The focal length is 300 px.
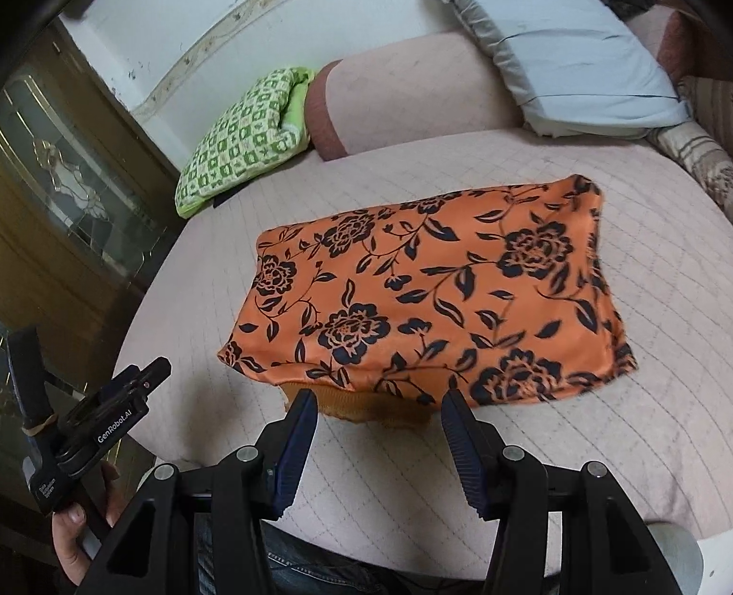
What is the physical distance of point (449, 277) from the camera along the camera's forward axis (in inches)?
10.99

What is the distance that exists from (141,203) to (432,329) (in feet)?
4.380

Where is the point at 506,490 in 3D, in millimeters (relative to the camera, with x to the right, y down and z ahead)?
(37, 51, 60)

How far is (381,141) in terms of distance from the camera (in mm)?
609

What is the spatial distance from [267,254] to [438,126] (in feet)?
1.439

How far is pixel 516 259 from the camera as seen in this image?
0.256m

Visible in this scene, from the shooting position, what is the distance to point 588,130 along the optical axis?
32.0 cm

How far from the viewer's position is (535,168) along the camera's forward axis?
37.2 cm

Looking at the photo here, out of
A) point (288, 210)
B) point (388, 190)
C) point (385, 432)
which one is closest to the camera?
point (385, 432)

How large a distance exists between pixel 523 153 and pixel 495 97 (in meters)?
0.162

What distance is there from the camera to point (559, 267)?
0.224 m

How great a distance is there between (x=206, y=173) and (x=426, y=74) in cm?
62.6

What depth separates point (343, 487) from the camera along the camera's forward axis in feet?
0.736

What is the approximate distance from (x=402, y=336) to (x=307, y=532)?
21.4cm

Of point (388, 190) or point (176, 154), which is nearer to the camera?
point (388, 190)

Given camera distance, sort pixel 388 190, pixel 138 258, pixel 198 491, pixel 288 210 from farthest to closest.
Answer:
1. pixel 138 258
2. pixel 288 210
3. pixel 388 190
4. pixel 198 491

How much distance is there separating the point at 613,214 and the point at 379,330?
1.091ft

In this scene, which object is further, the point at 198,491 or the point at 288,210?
the point at 288,210

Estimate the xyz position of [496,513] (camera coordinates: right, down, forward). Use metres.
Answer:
(0.034, 0.057, 0.057)

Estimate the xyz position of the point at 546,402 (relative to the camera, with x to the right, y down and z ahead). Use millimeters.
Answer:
(148, 84, 199)

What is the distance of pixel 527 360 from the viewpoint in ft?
0.666

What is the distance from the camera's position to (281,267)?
0.413 m
